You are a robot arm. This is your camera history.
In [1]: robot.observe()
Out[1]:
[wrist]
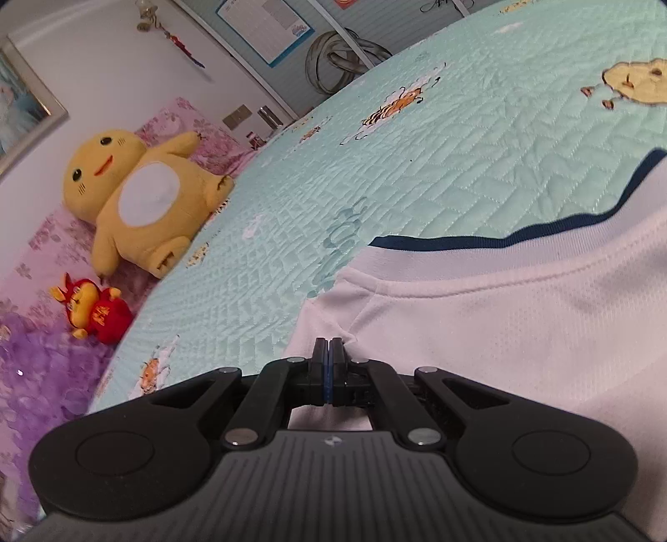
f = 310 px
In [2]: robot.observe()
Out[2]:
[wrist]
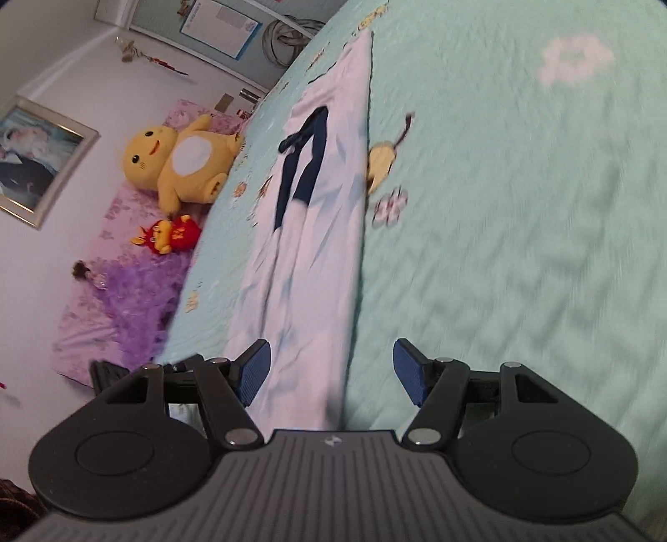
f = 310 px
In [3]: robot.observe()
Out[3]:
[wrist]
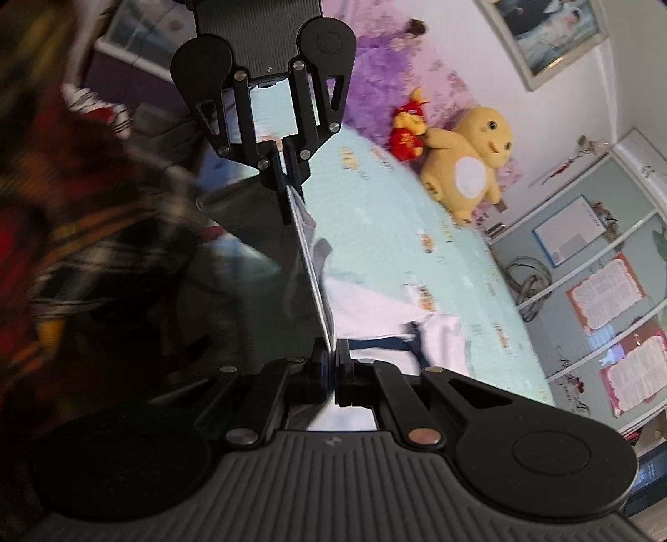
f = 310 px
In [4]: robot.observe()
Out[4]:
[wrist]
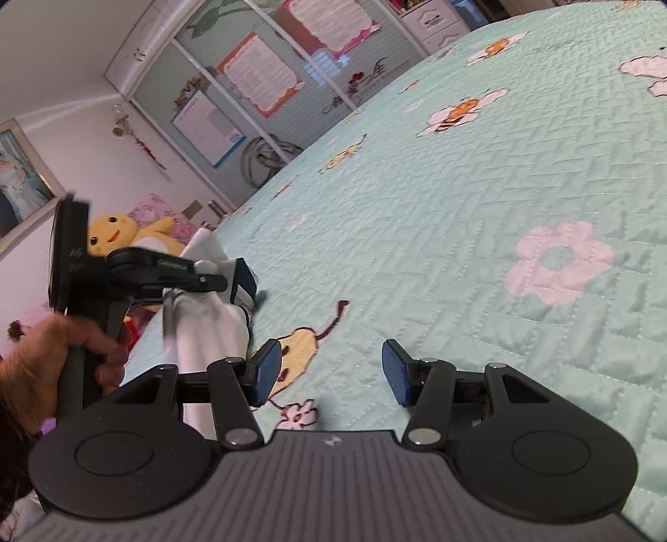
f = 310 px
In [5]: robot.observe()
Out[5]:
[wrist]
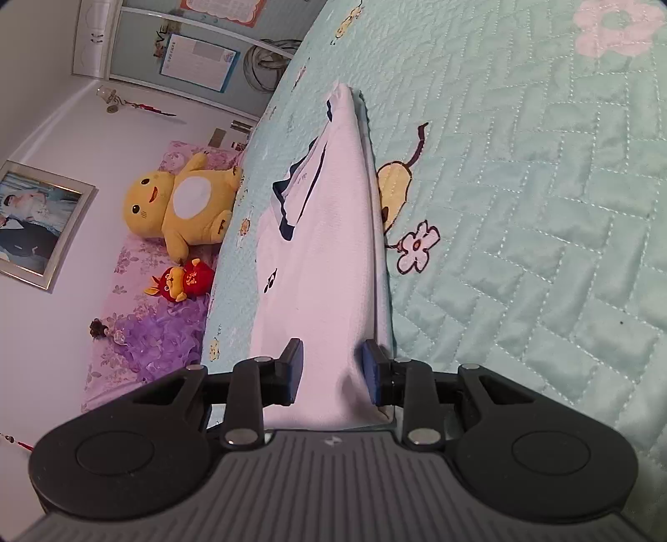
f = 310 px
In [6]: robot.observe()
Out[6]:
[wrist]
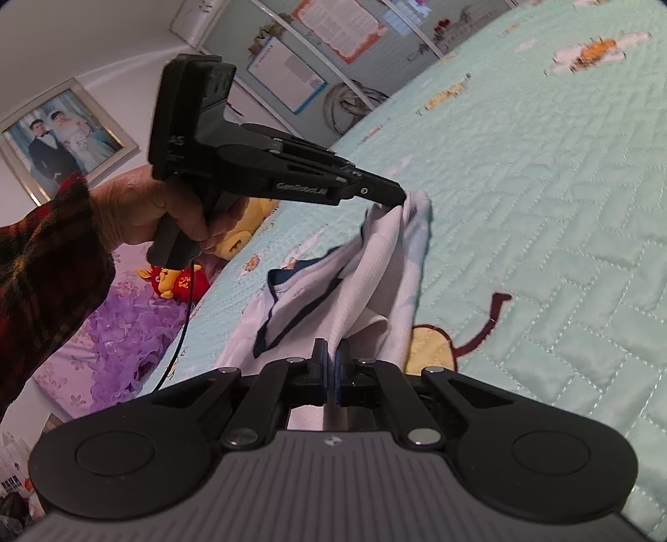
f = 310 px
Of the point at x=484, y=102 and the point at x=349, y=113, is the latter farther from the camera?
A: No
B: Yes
B
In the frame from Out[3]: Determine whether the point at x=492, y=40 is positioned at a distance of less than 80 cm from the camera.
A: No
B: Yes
A
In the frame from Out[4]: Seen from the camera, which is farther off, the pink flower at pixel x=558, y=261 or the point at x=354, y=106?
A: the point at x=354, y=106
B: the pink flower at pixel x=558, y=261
A
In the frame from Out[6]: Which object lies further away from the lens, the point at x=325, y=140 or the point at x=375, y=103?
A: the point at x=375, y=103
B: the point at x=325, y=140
B
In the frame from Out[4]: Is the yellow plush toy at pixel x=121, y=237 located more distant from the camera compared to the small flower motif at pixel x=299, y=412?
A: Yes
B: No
A
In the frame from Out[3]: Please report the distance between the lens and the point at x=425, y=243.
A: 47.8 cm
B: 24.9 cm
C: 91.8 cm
C
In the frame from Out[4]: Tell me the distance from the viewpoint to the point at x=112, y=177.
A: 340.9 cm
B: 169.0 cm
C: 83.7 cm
B
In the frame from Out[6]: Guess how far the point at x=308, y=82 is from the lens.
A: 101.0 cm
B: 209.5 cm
B
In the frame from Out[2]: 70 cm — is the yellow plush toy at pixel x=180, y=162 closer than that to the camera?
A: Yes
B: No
B
